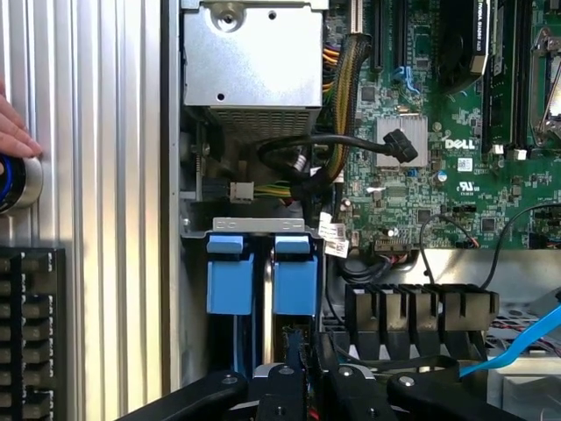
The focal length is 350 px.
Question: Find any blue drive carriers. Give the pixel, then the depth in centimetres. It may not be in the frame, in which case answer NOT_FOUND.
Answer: (290, 286), 17.0 cm

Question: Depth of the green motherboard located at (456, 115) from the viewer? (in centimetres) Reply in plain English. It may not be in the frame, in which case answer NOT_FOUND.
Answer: Somewhere near 30.4 cm.

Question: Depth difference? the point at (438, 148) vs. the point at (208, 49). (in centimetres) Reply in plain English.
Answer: By about 14.9 cm.

